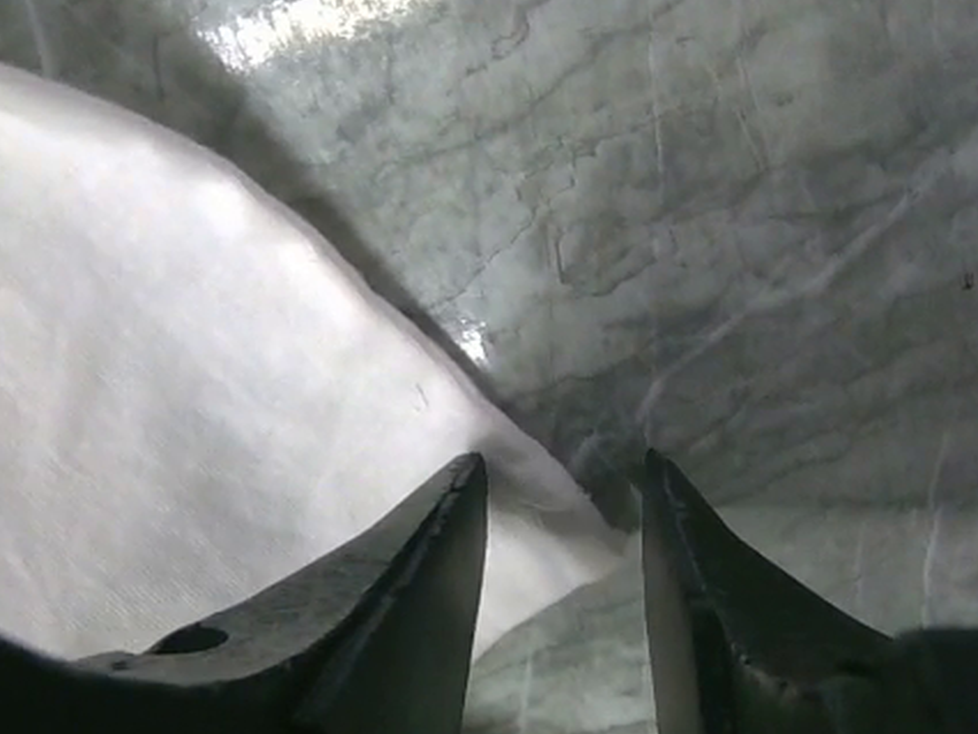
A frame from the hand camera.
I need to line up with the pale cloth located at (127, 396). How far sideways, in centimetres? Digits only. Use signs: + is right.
-6.9
